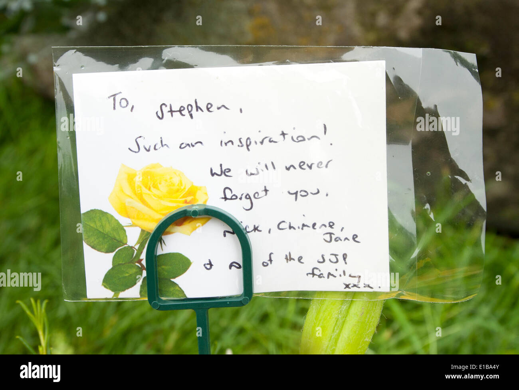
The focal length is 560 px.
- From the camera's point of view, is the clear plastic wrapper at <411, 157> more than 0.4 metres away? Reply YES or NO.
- NO.
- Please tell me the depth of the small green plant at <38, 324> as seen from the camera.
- 0.178 metres.
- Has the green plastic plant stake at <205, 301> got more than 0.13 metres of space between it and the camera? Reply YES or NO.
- YES.
